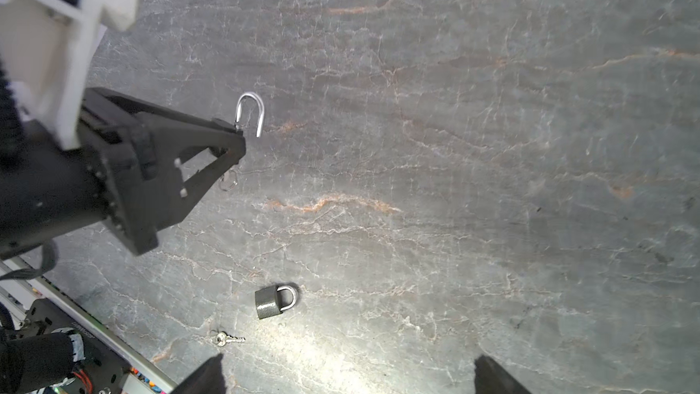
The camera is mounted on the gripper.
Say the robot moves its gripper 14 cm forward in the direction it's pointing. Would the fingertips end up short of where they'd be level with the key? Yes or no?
yes
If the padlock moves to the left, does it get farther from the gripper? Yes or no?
yes
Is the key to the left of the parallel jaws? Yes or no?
yes
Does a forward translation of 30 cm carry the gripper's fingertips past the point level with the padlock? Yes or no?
yes
